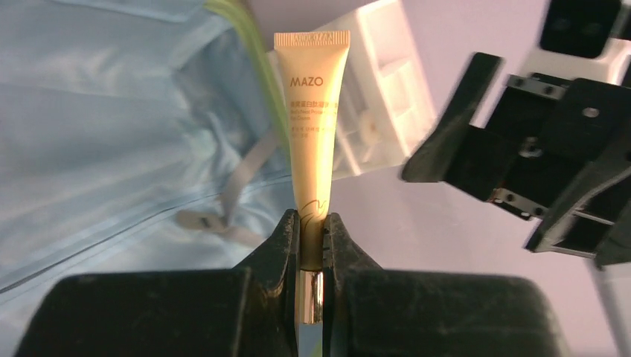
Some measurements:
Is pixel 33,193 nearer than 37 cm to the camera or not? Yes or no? yes
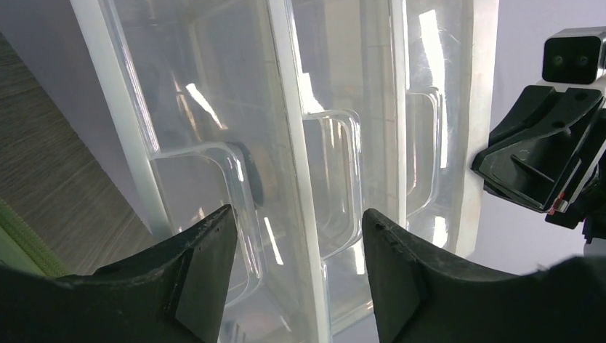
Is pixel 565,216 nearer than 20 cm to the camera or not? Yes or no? no
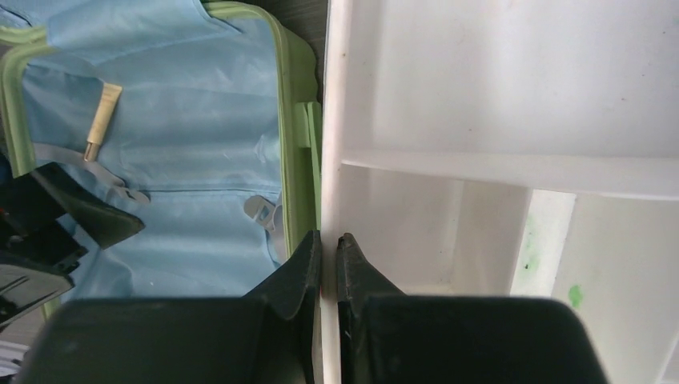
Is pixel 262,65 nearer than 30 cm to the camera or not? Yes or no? no
